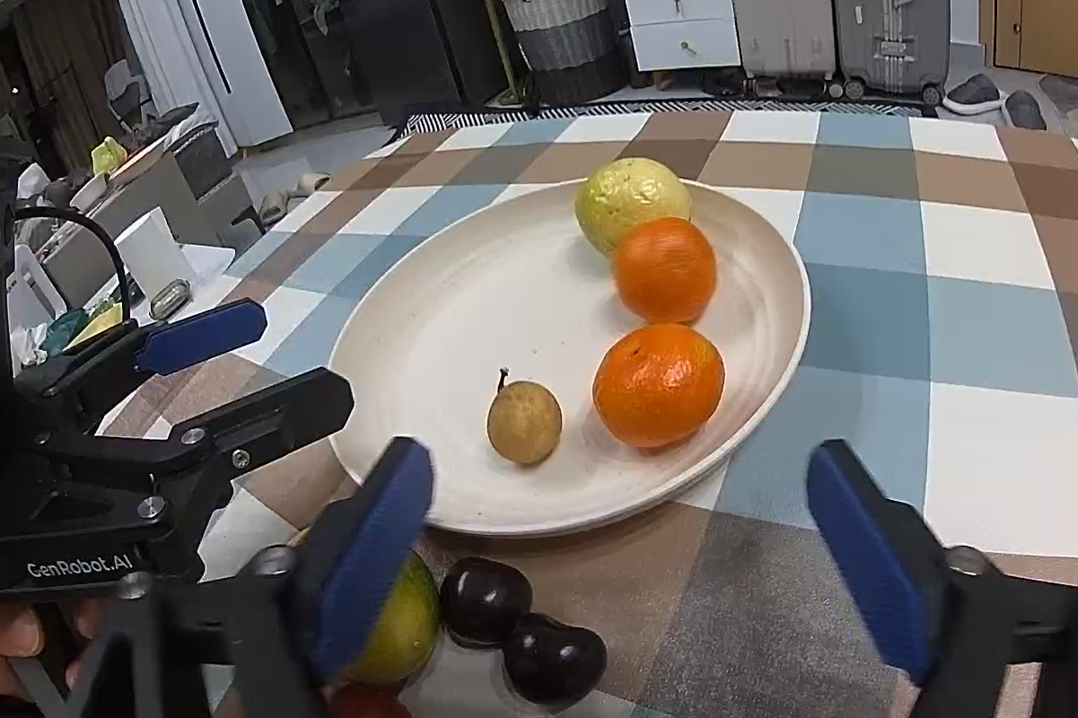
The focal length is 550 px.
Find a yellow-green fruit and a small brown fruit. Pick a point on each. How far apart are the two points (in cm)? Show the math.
Yellow-green fruit: pixel (631, 211), depth: about 23.2 cm
Small brown fruit: pixel (525, 422), depth: about 17.4 cm
Gap in the image plane: about 8.5 cm
Depth gap = 23.2 - 17.4 = 5.8 cm
Straight-line distance = sqrt(gap in the image plane^2 + depth gap^2) = sqrt(8.5^2 + 5.8^2) = 10.3 cm
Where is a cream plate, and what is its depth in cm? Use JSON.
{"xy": [451, 332], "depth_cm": 24.7}
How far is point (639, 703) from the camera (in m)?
0.117
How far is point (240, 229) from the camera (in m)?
1.508
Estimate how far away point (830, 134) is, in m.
0.333
